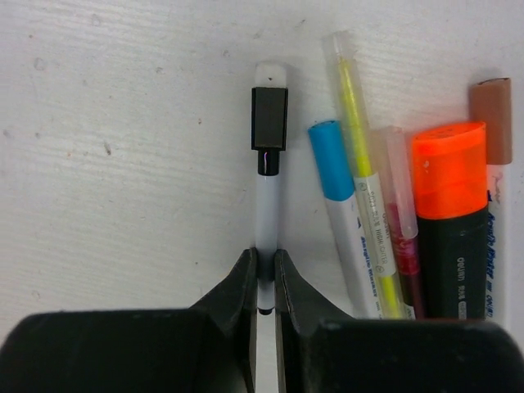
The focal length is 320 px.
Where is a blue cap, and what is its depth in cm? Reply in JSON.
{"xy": [330, 160], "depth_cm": 12.3}
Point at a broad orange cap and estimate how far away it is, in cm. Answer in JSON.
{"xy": [449, 168], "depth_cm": 11.6}
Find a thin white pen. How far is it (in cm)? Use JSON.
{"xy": [267, 205], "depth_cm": 13.4}
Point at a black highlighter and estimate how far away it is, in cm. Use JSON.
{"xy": [454, 262], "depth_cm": 13.2}
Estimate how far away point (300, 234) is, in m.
0.147
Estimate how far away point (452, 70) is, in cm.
11.9
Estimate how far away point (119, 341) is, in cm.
3.2
